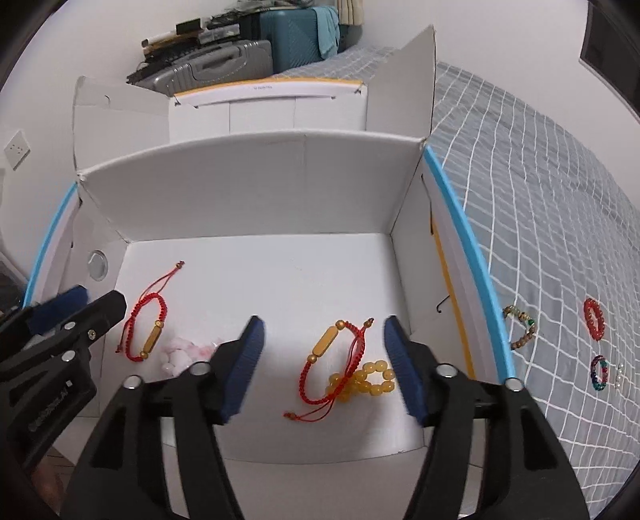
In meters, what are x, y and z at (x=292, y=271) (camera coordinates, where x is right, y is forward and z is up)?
(-0.033, 0.236, -0.010)

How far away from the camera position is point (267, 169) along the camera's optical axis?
0.185m

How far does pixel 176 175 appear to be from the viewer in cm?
17.5

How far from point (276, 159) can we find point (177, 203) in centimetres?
11.2

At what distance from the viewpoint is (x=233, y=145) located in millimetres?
161

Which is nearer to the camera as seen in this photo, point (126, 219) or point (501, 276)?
point (126, 219)

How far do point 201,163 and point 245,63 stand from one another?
67.1 centimetres

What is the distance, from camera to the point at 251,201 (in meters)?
0.213

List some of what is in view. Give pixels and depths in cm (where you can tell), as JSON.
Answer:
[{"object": "red bead bracelet", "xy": [593, 317]}, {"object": "brown bead bracelet", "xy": [522, 332]}, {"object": "gold tube", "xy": [152, 339], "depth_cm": 18.4}, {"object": "yellow bead bracelet", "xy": [368, 379]}, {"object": "grey checked bedspread", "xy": [539, 180]}, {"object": "pink bead bracelet", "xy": [180, 353]}]

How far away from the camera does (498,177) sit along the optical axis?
38.3 centimetres

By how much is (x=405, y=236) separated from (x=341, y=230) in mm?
68

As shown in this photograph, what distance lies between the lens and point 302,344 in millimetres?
201

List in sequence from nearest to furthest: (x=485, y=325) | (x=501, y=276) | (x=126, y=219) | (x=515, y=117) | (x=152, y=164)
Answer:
1. (x=485, y=325)
2. (x=152, y=164)
3. (x=126, y=219)
4. (x=501, y=276)
5. (x=515, y=117)

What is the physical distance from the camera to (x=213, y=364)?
78 mm

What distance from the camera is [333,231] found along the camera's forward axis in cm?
25.8

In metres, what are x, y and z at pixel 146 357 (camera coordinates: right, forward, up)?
(-0.174, 0.177, -0.093)

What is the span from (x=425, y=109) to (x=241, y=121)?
30.0cm

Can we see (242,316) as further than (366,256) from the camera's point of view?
No
